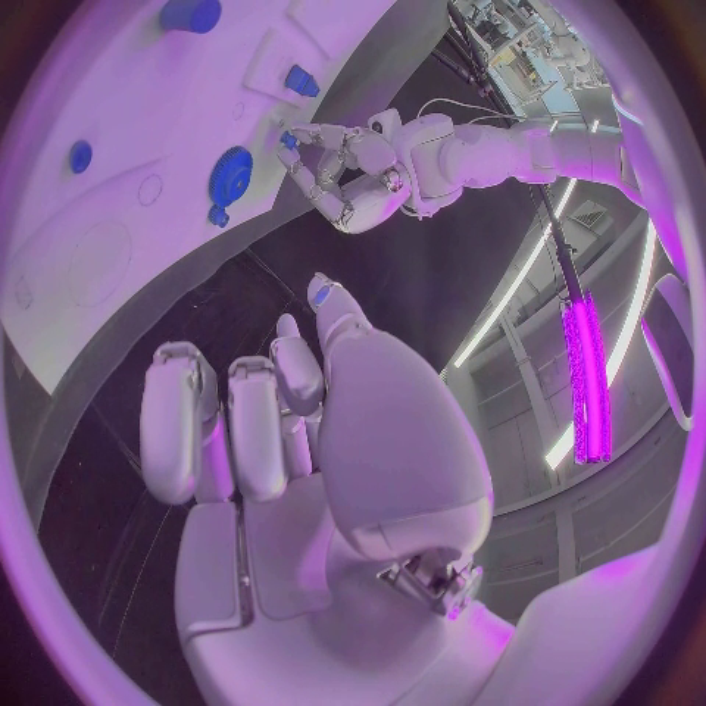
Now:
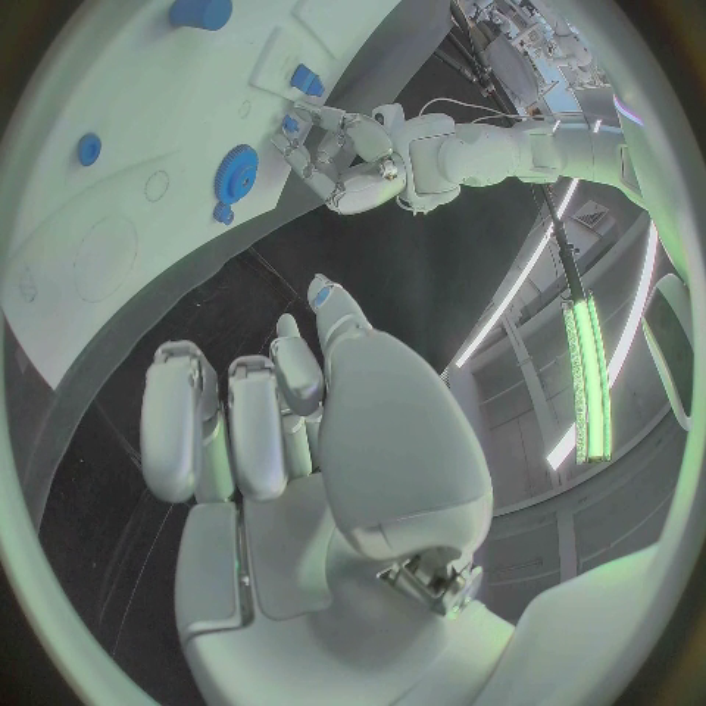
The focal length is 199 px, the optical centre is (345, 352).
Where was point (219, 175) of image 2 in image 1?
[213, 178]
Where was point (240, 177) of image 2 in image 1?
[234, 179]
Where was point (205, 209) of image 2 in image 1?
[199, 212]
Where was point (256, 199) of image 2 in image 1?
[252, 201]
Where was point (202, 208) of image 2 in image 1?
[196, 210]
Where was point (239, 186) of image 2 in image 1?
[233, 188]
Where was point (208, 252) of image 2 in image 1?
[203, 254]
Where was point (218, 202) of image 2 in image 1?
[213, 205]
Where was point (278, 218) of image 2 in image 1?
[275, 219]
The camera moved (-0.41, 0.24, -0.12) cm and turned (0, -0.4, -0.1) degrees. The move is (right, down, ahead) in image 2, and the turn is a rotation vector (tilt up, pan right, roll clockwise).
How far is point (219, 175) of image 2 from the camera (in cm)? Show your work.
Same point in image 1: (213, 178)
Lens distortion: too large to triangulate
Depth ≈ 15.7 cm
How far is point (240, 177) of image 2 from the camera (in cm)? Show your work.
Same point in image 1: (234, 179)
Lens distortion: too large to triangulate
Depth ≈ 17.3 cm
